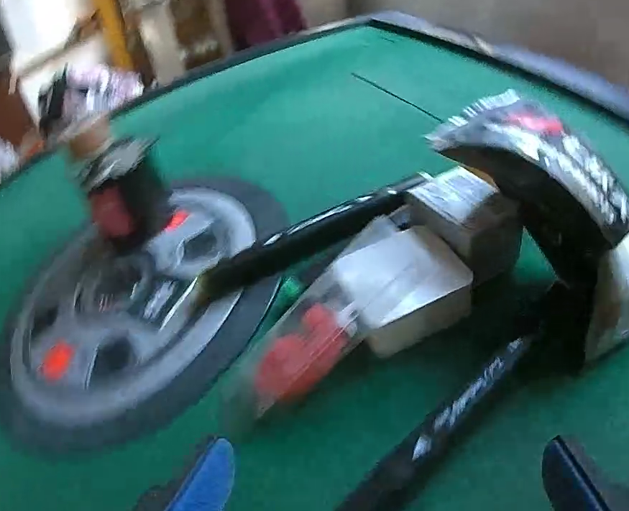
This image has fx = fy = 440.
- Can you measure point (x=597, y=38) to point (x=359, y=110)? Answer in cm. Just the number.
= 96.0
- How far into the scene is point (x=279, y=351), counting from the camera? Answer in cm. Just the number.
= 17.4
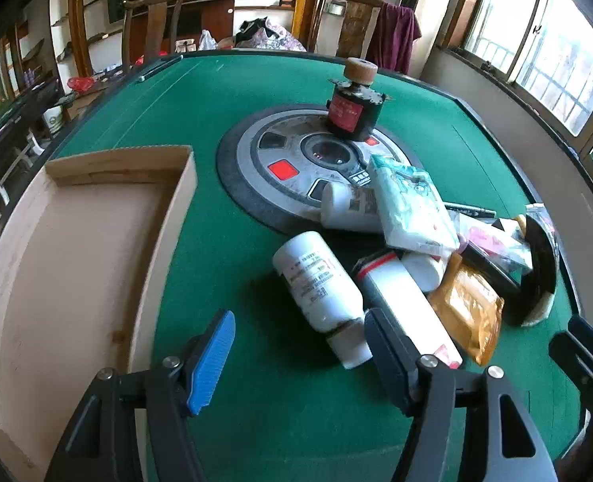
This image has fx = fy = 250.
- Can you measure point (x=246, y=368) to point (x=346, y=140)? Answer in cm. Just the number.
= 24.9
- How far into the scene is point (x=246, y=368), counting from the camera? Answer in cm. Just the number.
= 12.8
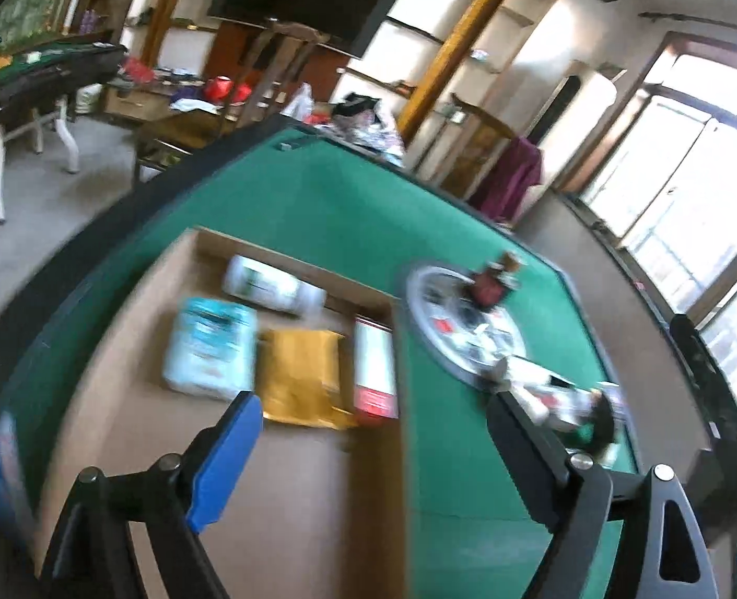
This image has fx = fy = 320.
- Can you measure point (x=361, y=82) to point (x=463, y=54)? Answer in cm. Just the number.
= 72.7
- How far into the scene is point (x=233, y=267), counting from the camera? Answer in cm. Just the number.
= 25.3
